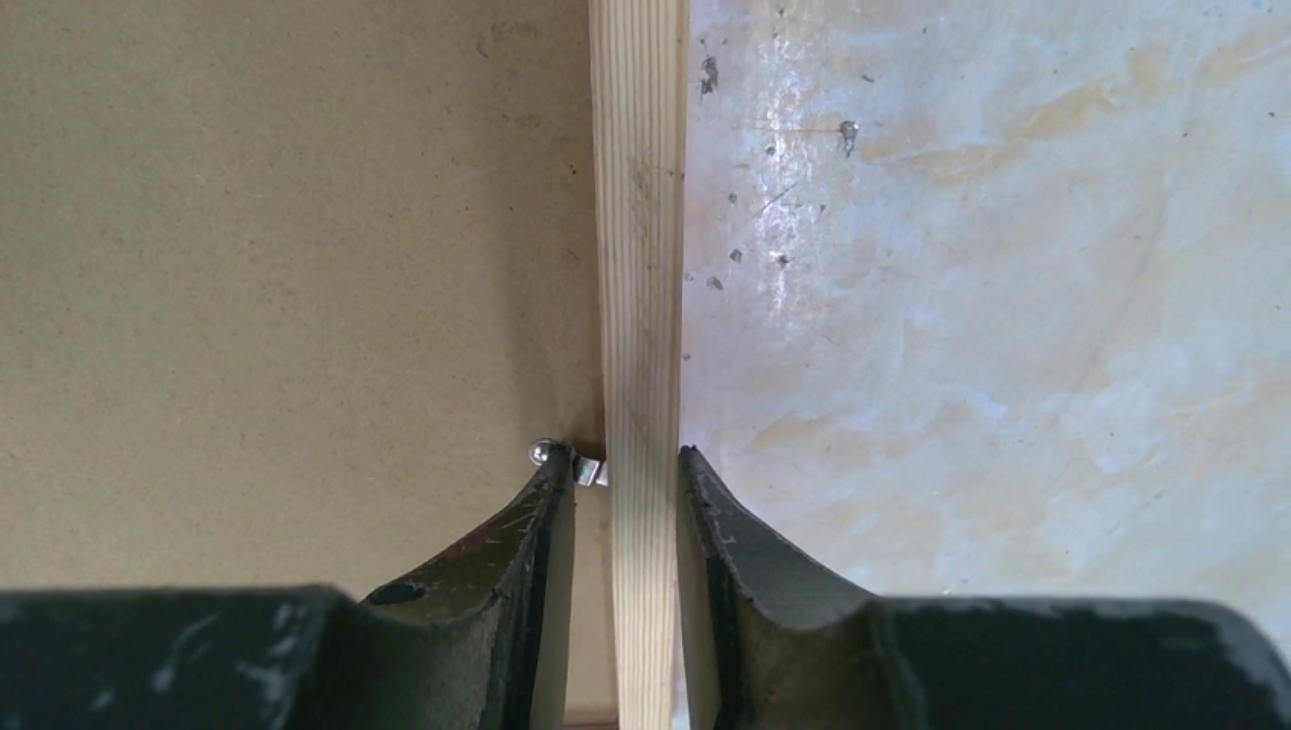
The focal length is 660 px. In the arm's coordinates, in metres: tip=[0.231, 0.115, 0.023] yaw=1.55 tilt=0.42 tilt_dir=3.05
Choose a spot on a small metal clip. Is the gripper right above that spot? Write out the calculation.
Small metal clip: pixel (589, 470)
Spot straight below the gripper: (627, 439)
Offset right in the image ≈ -0.009 m
Offset up in the image ≈ -0.009 m
Image right, in the arm's axes = (cos(yaw), sin(yaw)) = (cos(1.55), sin(1.55)) = (0.021, 1.000)
Image up, in the arm's axes = (-sin(yaw), cos(yaw)) = (-1.000, 0.021)
Move = offset right · image right + offset up · image up = -0.009 · (0.021, 1.000) + (-0.009) · (-1.000, 0.021) = (0.009, -0.009) m
Goal = tip + move = (0.231, 0.115) + (0.009, -0.009) = (0.240, 0.106) m
Length of the move = √(0.009² + (-0.009)²) = 0.013 m
Lined up (within 0.02 m)? 0.013 < 0.02, so yes
